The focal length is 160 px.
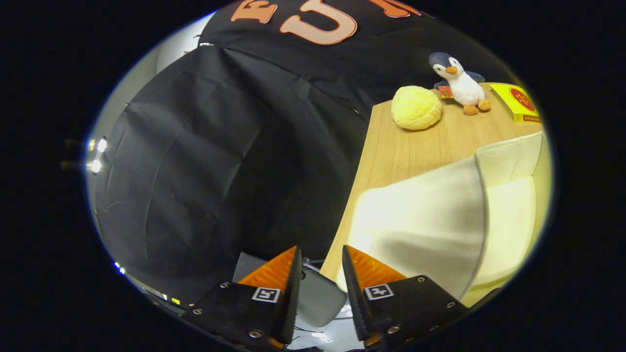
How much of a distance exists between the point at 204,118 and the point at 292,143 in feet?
1.702

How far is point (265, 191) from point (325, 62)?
0.865 m

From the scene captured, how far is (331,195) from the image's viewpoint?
103.5 cm

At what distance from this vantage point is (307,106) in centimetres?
82.2

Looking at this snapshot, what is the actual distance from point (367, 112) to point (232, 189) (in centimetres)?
91.7

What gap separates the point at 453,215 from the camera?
24.8cm

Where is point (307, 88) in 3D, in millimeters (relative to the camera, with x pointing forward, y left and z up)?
(782, 58, 622)

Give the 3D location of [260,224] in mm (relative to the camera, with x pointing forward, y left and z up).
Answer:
(796, 305, -260)

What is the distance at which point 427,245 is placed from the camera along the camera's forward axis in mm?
271

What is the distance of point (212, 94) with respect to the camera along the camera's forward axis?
58.5 centimetres

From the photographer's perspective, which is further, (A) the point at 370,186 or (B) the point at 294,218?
(B) the point at 294,218

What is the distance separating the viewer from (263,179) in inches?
31.30

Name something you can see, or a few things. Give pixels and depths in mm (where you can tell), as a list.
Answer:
- yellow round plush (415,107): 333 mm
- yellow flat packet (521,102)
- wooden table (400,146): 446 mm
- cream fabric storage box (426,215): 308 mm
- penguin plush toy (459,83)

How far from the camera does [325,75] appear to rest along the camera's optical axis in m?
0.712

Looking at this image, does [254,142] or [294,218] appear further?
[294,218]

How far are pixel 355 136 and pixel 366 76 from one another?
17.06 inches

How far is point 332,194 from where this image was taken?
104.0 cm

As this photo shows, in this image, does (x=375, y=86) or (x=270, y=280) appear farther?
(x=375, y=86)
